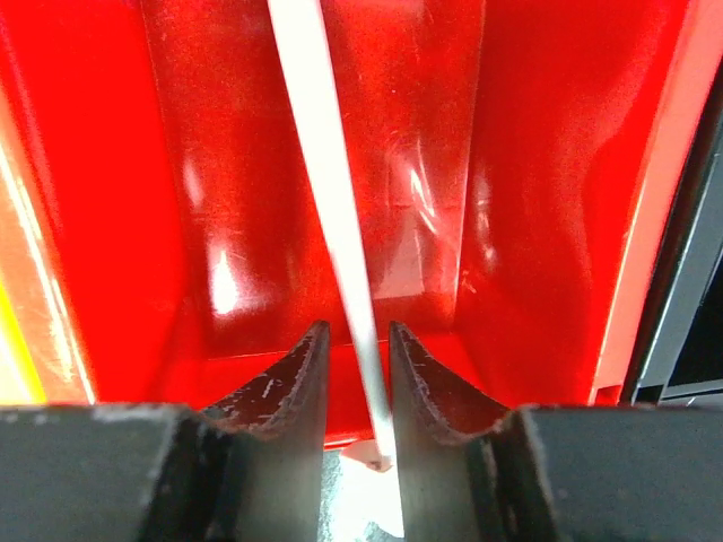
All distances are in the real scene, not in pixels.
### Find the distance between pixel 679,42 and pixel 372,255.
The estimated distance from pixel 372,255 to pixel 679,42 is 0.107 m.

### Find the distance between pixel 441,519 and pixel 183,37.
The estimated distance from pixel 183,37 to pixel 441,519 is 0.133 m.

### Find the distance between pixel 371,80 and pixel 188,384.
The estimated distance from pixel 188,384 to pixel 371,80 is 0.109 m.

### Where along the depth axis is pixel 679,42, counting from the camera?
The camera's distance to pixel 679,42 comes out to 0.071 m.

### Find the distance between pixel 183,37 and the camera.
From the lens, pixel 183,37 is about 0.122 m away.

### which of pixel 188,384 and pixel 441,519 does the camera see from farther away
Of pixel 188,384 and pixel 441,519, the more distant from the viewpoint is pixel 188,384.

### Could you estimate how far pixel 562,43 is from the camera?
In camera coordinates, pixel 562,43 has a depth of 0.099 m.

